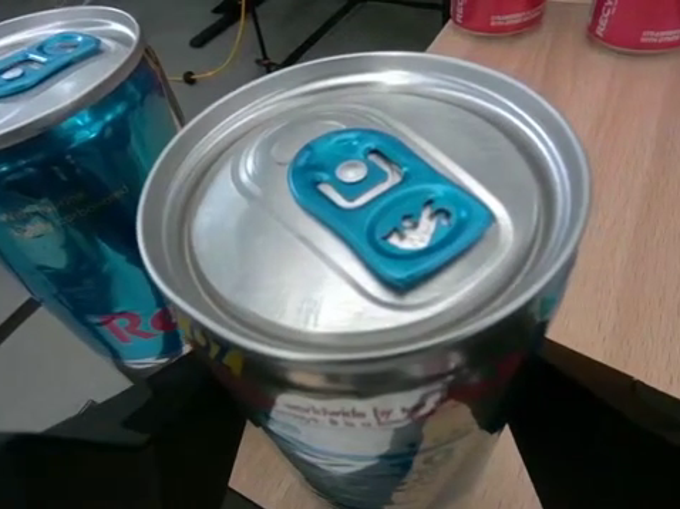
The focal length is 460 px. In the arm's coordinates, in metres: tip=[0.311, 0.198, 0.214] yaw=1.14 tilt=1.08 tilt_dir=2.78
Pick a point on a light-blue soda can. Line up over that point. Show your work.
Light-blue soda can: at (363, 213)
Where the gripper would land: (368, 341)
Offset right in the image ≈ 0.002 m
Offset up in the image ≈ -0.010 m (measured in the arm's xy plane; from this camera angle, the point appears above the landing spot)
Image right, in the arm's axes = (cos(yaw), sin(yaw)) = (cos(1.14), sin(1.14)) = (0.418, 0.909)
Image up, in the arm's axes = (-sin(yaw), cos(yaw)) = (-0.909, 0.418)
Move = offset right × image right + offset up × image up = 0.002 × (0.418, 0.909) + (-0.010) × (-0.909, 0.418) = (0.010, -0.002) m
Goal = tip + move = (0.311, 0.198) + (0.010, -0.002) = (0.321, 0.196) m
Distance to move = √(0.010² + (-0.002)²) = 0.010 m
Lined up before moving (within 0.02 m)? 0.010 < 0.02, so yes
